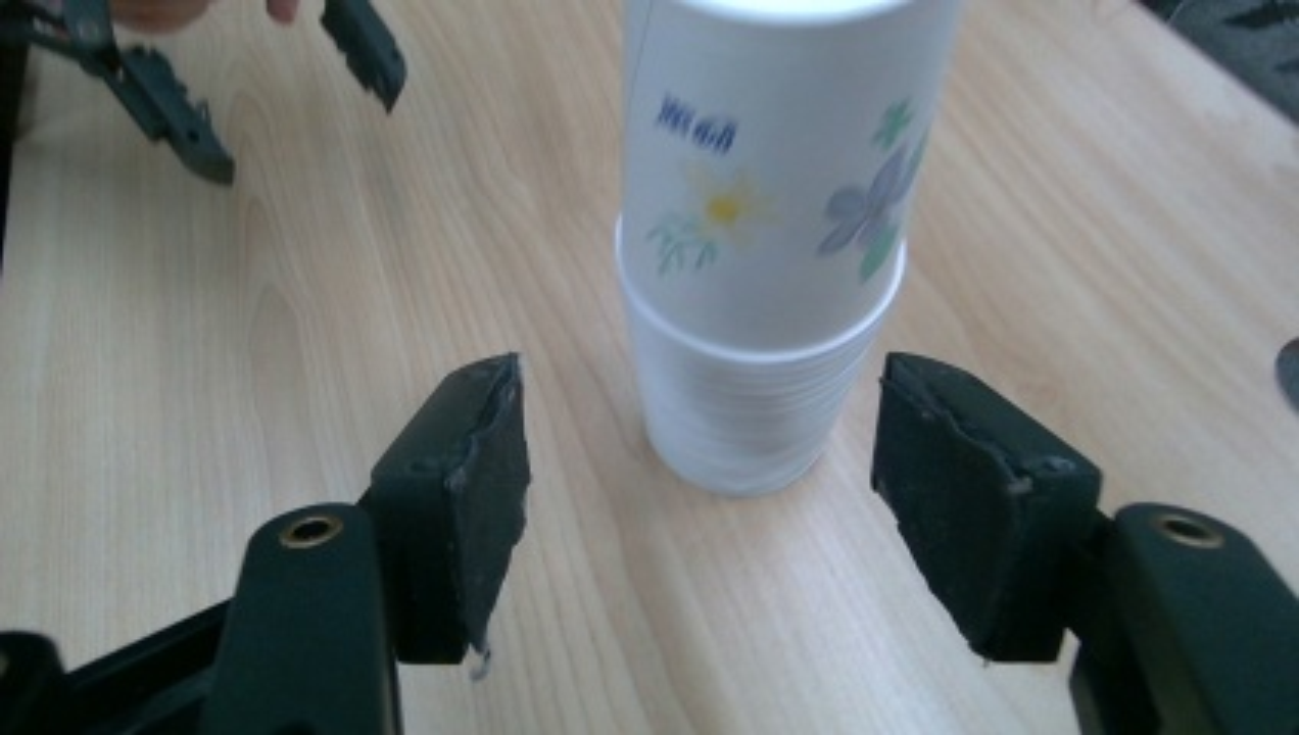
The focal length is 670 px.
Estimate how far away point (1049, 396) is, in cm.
25.7
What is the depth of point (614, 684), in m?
0.221
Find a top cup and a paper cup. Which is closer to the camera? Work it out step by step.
Top cup: pixel (782, 87), depth ≈ 10.3 cm
Paper cup: pixel (742, 405), depth ≈ 17.8 cm
Depths: 10.3 < 17.8
Closer: top cup
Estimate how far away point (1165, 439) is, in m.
0.246
